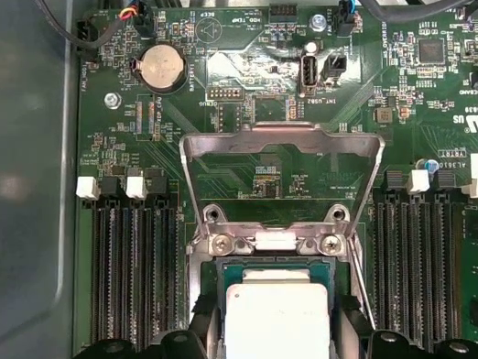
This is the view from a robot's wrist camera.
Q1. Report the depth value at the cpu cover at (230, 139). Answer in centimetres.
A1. 10.8 centimetres.

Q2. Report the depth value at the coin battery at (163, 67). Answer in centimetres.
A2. 16.1 centimetres.

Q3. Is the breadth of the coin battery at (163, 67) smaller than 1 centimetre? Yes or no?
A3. No.

